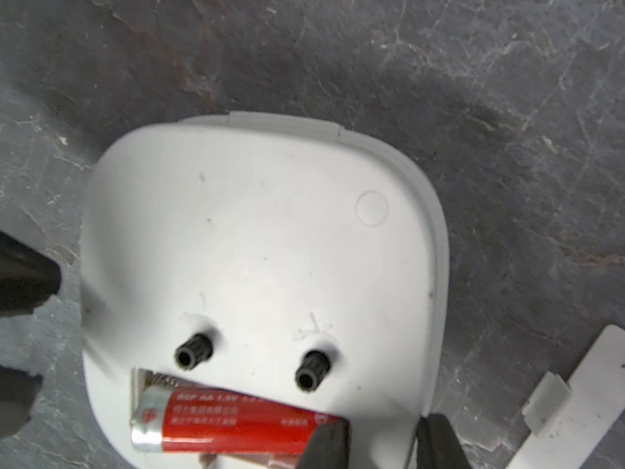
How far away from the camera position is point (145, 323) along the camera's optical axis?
111 mm

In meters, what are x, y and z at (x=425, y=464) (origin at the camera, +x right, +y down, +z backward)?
(0.023, 0.043, -0.082)

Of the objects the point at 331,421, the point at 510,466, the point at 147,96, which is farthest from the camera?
the point at 147,96

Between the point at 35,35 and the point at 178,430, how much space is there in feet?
0.45

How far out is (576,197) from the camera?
4.09 inches

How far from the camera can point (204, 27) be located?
0.14 metres

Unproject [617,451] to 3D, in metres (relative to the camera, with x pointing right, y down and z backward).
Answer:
(0.092, 0.061, -0.112)

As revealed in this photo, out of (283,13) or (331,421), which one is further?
(283,13)

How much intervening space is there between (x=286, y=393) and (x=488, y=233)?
69mm

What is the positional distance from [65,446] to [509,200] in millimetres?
194

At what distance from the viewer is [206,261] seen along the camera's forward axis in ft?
0.34

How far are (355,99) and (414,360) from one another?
72mm

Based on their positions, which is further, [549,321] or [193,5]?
[193,5]

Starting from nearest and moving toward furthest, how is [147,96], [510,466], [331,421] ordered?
[331,421] → [510,466] → [147,96]

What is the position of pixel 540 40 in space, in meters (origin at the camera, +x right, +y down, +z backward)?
(0.062, -0.049, -0.101)

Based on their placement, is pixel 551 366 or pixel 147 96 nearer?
pixel 551 366

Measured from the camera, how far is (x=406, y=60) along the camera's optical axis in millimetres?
114

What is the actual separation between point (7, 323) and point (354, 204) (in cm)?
16.5

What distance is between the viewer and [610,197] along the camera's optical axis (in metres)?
0.10

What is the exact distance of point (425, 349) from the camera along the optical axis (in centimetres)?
9.0

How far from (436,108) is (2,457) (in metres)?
0.22

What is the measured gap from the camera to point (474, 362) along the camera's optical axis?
12.2cm

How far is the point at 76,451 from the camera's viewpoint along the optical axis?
18.6cm
